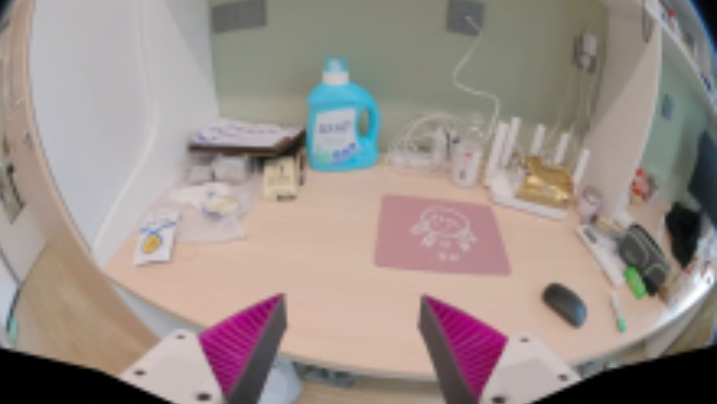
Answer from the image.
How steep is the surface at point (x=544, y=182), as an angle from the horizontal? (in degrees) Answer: 55
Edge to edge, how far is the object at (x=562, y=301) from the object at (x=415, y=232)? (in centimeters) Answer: 9
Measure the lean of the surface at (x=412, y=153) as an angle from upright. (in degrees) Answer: 79
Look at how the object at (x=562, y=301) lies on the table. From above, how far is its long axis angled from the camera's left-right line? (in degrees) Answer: 55
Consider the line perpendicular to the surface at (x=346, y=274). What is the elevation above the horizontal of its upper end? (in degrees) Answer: 90
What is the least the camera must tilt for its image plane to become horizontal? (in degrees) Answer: 52
